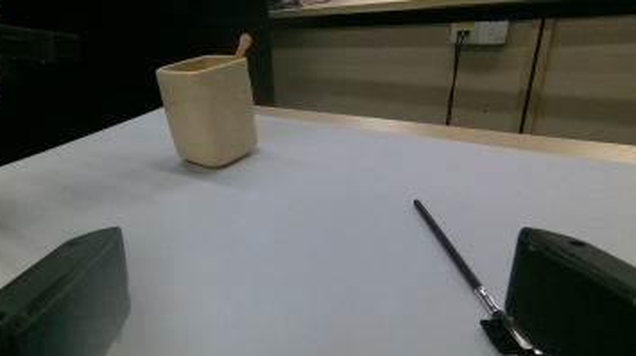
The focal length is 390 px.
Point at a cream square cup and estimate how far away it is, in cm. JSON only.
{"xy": [206, 88], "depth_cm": 39.8}
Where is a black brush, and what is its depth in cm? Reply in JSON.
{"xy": [511, 344], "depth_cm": 20.0}
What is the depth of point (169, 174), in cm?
45.1
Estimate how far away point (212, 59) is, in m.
0.467
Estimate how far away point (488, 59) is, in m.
1.293
